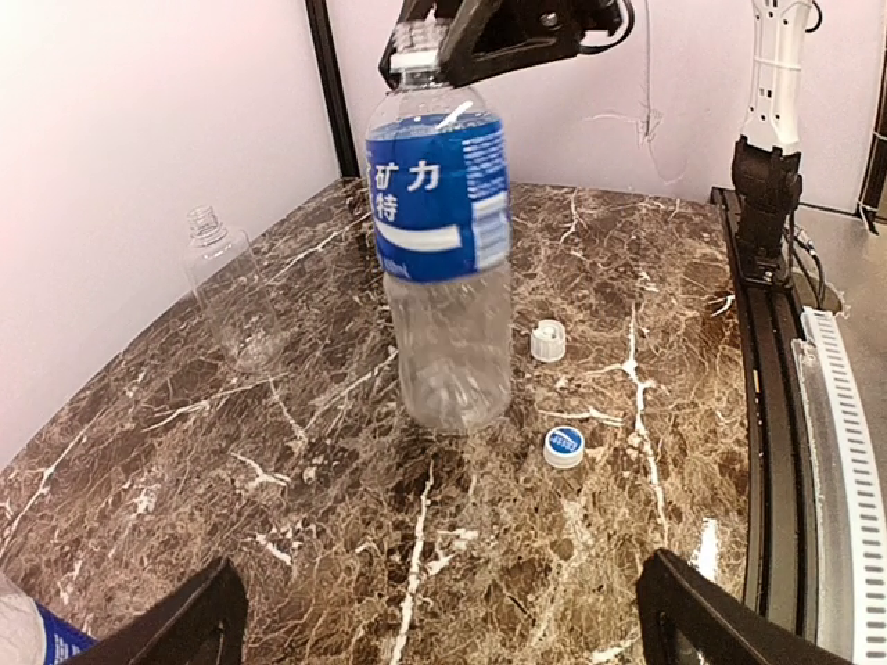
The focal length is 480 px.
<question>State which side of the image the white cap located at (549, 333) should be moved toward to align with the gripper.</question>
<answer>left</answer>
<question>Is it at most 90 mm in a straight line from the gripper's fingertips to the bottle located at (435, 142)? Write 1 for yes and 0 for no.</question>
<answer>0</answer>
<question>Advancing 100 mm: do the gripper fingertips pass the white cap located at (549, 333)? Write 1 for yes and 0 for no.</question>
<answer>0</answer>
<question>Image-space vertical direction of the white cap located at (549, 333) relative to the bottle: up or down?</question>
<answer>down</answer>
